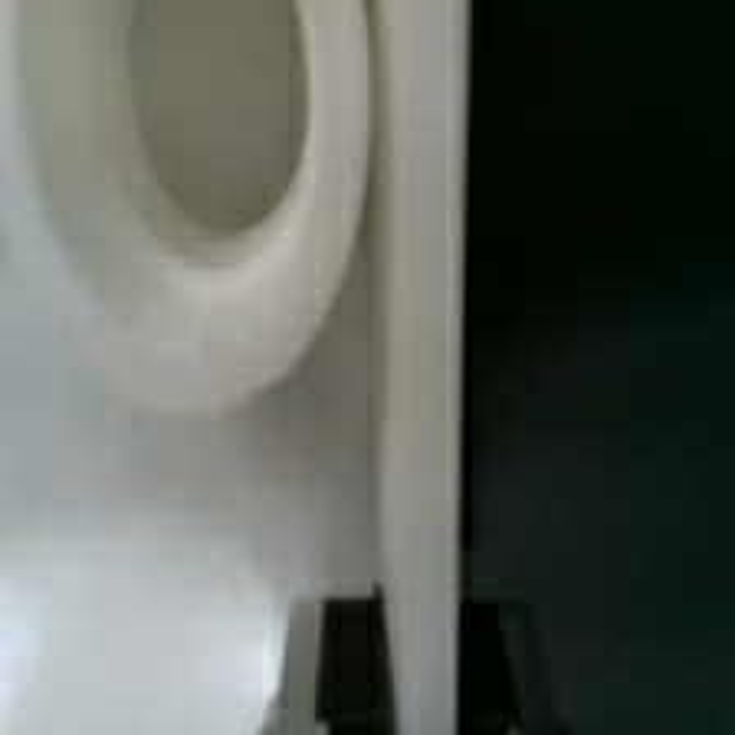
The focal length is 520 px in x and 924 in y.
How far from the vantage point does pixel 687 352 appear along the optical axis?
0.091 metres

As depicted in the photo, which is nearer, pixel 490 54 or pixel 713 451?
pixel 490 54

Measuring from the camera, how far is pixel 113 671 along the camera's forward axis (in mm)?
86

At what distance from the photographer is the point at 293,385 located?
3.17 inches

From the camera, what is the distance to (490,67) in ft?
0.240

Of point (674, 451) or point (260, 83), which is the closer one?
point (260, 83)

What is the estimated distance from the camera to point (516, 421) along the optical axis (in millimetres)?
72

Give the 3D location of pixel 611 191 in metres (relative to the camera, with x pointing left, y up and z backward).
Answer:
(-0.038, 0.015, -0.083)

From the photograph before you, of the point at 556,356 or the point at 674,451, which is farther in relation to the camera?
the point at 674,451

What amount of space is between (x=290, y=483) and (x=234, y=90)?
35mm

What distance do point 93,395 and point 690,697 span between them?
0.113m

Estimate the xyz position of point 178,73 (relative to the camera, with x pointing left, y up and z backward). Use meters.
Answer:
(0.026, 0.022, -0.070)

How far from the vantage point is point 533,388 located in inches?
2.80

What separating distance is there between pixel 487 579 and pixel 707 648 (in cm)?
5.9

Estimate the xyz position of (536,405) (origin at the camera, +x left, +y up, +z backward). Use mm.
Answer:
(-23, -3, -72)

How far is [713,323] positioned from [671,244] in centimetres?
1.3

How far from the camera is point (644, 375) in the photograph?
0.295 feet

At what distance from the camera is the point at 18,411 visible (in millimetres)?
76

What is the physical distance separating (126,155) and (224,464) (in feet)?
0.097

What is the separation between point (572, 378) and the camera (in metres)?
0.071
